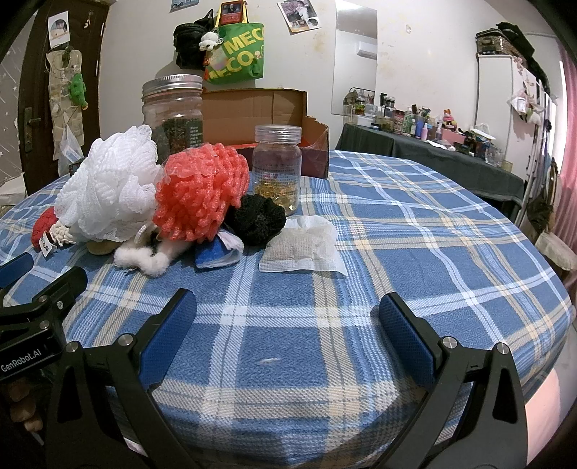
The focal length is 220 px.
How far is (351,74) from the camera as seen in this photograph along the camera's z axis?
113.1 cm

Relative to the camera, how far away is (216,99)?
1.451 feet

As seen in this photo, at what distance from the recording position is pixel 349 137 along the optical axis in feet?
3.945

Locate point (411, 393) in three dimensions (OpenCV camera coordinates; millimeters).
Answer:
(52, 68, 63)

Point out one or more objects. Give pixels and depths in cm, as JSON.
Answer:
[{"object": "black puff", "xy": [258, 218], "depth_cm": 14.3}, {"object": "tall metal-lidded jar", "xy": [173, 112], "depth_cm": 14.3}, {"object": "blue cloth", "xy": [216, 256], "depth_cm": 13.2}, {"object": "white sachet", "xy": [303, 249], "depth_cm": 14.0}, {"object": "coral puff", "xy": [202, 191], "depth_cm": 11.4}, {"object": "white puff", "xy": [108, 191], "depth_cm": 9.8}]

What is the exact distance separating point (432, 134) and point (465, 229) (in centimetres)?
131.9

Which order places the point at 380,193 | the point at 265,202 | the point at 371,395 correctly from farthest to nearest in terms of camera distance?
the point at 380,193 → the point at 265,202 → the point at 371,395

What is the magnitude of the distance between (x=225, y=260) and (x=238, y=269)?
0.033 feet

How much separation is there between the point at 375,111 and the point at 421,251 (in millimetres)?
1353

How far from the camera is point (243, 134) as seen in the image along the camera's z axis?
49.1 cm

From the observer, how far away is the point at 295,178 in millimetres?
192

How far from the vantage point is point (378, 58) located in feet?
3.469

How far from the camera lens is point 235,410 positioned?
0.198 ft

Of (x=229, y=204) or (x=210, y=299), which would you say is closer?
(x=210, y=299)

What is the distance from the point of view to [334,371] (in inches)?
3.02

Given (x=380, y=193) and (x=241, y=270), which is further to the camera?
(x=380, y=193)

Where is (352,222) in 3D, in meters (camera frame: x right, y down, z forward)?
(0.057, -0.007, 0.187)

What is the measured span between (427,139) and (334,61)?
76.5cm
